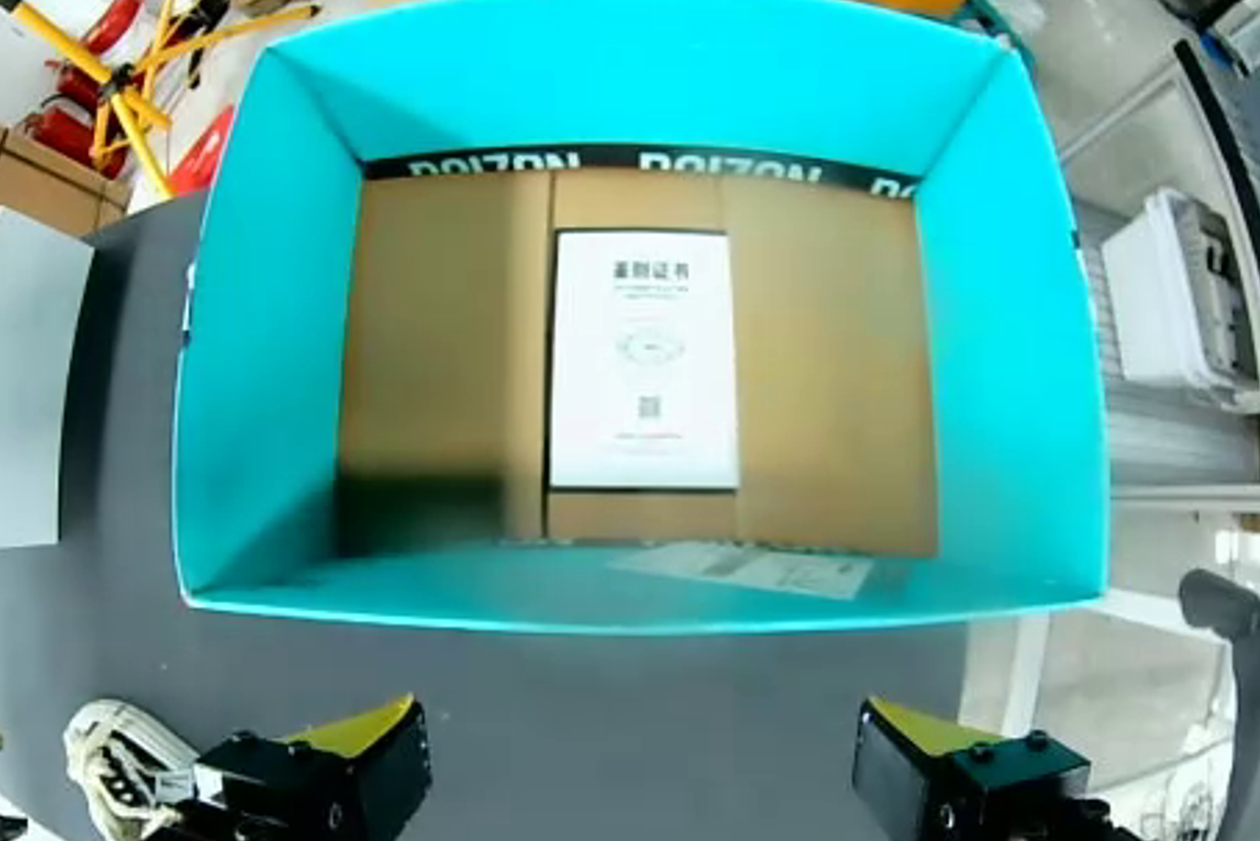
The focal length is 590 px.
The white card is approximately 10.9 cm in width.
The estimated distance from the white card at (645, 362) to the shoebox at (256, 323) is 22.4 cm.
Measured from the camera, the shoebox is 24.0 cm away.
